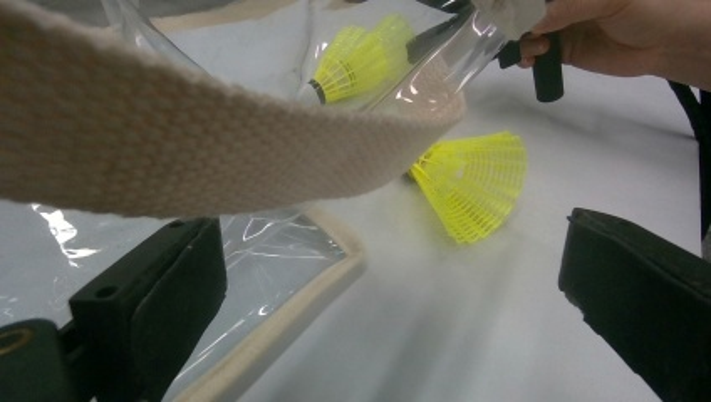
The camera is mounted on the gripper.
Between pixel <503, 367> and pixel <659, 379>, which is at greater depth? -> Pixel <503, 367>.
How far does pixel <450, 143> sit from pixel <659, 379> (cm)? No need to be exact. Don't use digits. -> Seventeen centimetres.
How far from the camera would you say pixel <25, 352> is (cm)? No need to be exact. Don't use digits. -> Five centimetres.
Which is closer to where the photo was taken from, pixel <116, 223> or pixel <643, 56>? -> Pixel <116, 223>.
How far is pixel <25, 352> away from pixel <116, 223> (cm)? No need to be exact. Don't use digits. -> Sixteen centimetres.
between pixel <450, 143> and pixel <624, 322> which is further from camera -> Pixel <450, 143>.
